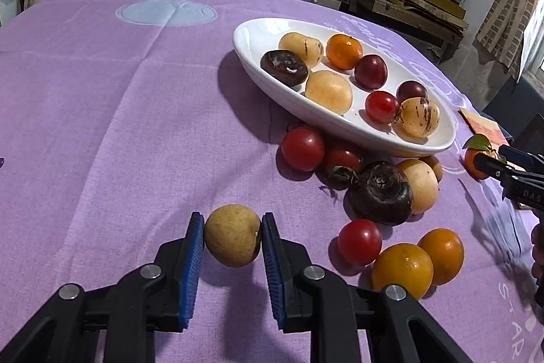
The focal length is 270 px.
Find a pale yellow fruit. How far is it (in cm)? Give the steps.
Position in the image: (232, 238)
Edges: (232, 204), (232, 267)
Span in pixels = 267 - 204 = 63 px
Real span: about 2.8 cm
Distance from the camera = focal length * real span / span in pixels = 270 * 2.8 / 63 = 12.0 cm
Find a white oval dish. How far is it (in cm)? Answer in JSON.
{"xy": [257, 36], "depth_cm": 28.5}
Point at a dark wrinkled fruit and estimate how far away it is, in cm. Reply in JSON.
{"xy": [380, 192], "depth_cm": 15.6}
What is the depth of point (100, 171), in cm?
16.0
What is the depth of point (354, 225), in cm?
14.0
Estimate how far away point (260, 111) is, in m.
0.233
